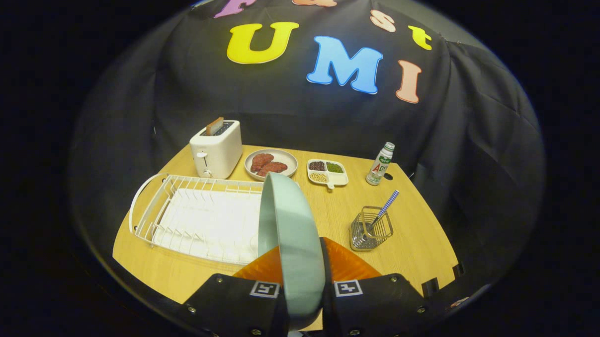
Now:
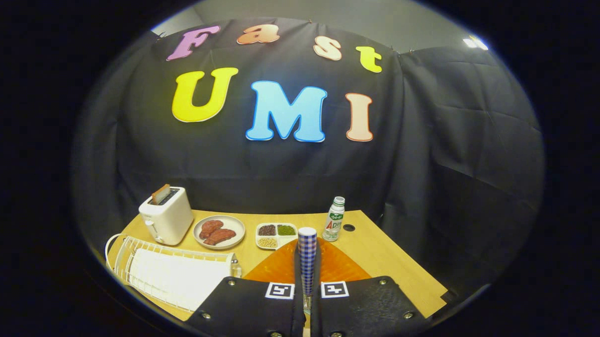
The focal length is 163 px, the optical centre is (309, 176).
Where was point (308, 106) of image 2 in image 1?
[366, 63]
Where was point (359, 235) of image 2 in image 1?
[396, 185]
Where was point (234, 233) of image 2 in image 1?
[286, 166]
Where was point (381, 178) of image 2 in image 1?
[419, 140]
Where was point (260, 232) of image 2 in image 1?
[311, 167]
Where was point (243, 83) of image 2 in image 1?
[303, 36]
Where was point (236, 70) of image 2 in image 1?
[296, 25]
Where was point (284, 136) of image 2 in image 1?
[341, 83]
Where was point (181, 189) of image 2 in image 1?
[236, 122]
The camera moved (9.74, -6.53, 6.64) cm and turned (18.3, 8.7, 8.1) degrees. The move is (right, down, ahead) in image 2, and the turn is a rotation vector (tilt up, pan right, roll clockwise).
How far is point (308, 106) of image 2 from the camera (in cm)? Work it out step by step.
Same point in image 1: (366, 63)
Lens distortion: too large to triangulate
Estimated depth ≈ 66.2 cm
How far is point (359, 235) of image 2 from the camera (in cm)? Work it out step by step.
Same point in image 1: (396, 185)
Lens distortion: too large to triangulate
Estimated depth ≈ 59.4 cm
